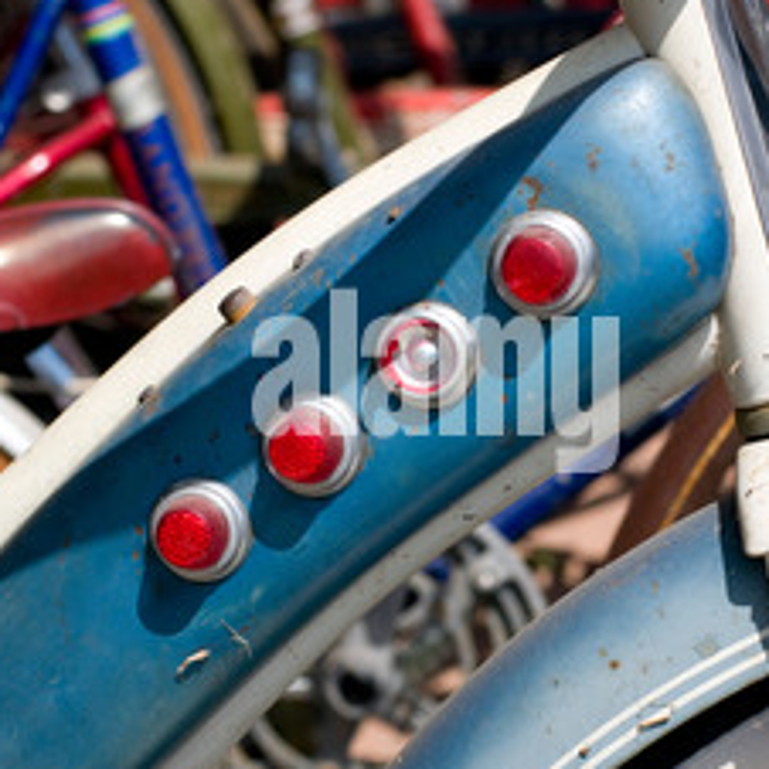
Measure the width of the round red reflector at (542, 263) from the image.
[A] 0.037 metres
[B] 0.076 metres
[A] 0.037 metres
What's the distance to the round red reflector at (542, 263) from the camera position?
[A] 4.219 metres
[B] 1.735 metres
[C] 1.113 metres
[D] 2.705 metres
[C] 1.113 metres
